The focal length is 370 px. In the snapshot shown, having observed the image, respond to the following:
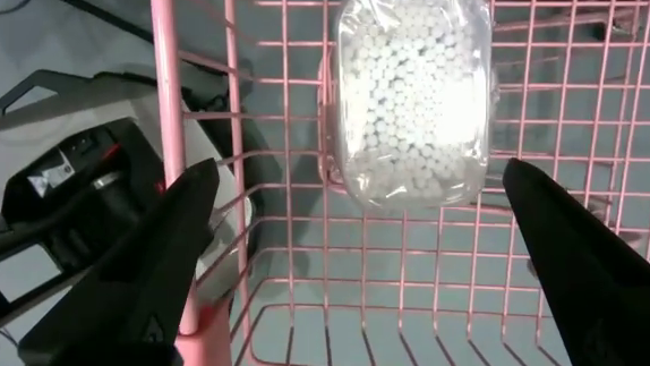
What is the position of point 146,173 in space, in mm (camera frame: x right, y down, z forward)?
(-333, -16, 696)

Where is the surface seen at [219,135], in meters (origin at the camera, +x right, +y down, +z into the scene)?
(-0.209, -0.092, 0.733)

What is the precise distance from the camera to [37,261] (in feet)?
2.731

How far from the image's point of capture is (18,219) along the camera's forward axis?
700 mm

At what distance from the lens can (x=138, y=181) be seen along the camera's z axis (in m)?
0.702

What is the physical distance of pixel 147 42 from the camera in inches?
30.87

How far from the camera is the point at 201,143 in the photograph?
2.286 ft

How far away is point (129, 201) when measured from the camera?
0.700 metres

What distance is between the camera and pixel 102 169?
0.704 meters

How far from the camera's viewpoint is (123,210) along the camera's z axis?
69.2 cm

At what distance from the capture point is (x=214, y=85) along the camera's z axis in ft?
2.533
